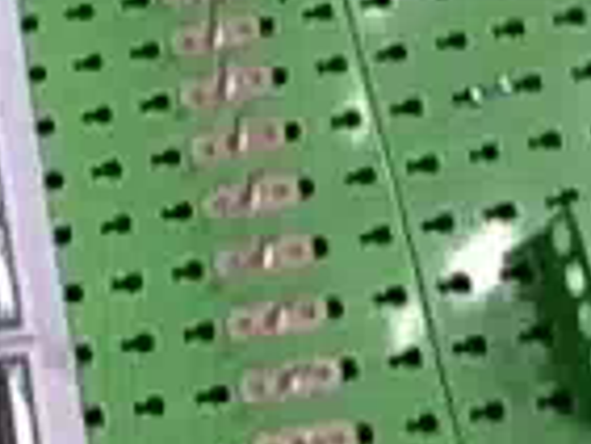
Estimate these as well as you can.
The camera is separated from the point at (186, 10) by 78.7 cm.
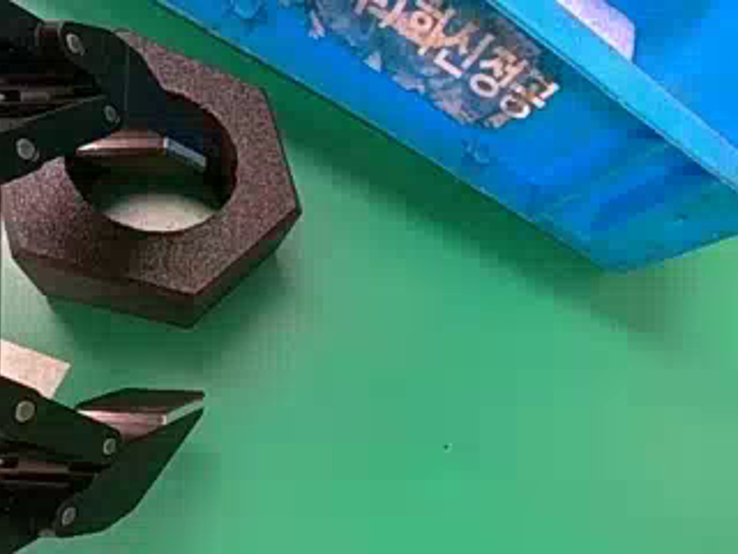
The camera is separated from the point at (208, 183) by 21.9 cm.
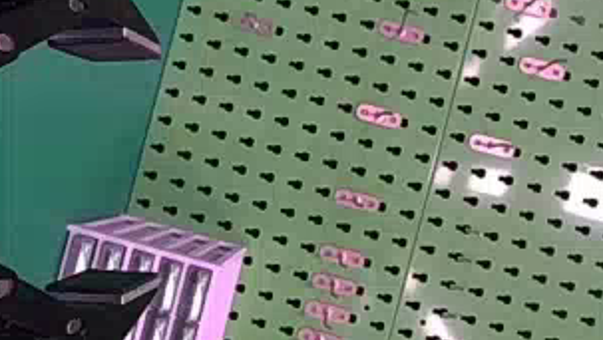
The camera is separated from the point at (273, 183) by 75.2 cm.
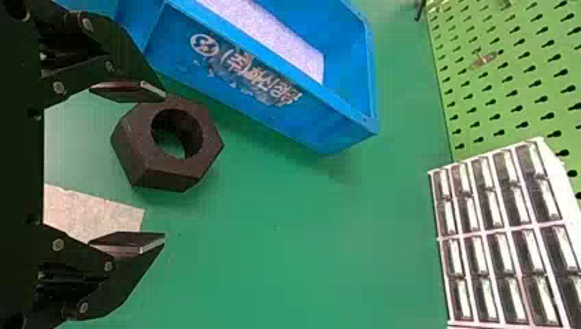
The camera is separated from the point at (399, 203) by 58.6 cm.
